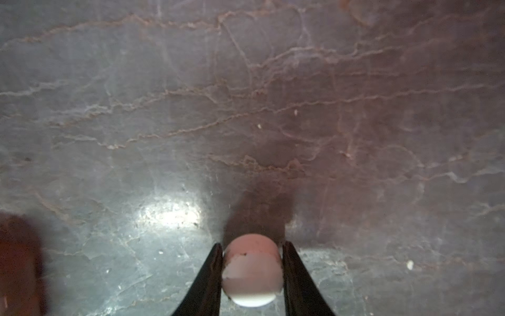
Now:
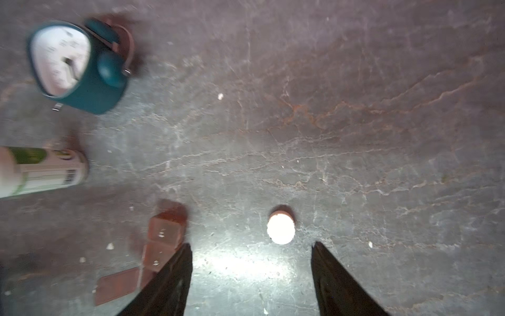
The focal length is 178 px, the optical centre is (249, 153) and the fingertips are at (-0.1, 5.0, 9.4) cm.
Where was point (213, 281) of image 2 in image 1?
out of view
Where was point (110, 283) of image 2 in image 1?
out of view
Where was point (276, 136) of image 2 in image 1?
[243, 42]
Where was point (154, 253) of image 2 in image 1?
out of view
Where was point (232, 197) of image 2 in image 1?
[141, 198]
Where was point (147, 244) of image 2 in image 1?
out of view
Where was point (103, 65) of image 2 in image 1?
out of view
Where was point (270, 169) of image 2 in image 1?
[230, 133]
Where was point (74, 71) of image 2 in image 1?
out of view
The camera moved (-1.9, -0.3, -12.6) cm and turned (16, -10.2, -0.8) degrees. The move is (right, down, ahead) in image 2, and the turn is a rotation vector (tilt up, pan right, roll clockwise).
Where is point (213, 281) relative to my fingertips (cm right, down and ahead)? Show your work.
Match in image 1: out of view, so can't triangulate
Depth: about 21.8 cm
Right of the camera: about -4.4 cm
Down from the camera: about 14.7 cm
Offset = (right, down, depth) - fingertips = (-4.4, 14.7, 21.8) - (-0.1, 5.0, 9.4) = (-4.3, 9.7, 12.4) cm
Is that point where the fingertips would close? no
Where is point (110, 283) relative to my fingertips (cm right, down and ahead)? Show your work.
Match in image 1: out of view, so can't triangulate
Depth: about 18.9 cm
Right of the camera: about -14.9 cm
Down from the camera: about 13.0 cm
Offset = (right, down, depth) - fingertips = (-14.9, 13.0, 18.9) - (-0.1, 5.0, 9.4) = (-14.8, 8.0, 9.5) cm
Is that point where the fingertips would close? no
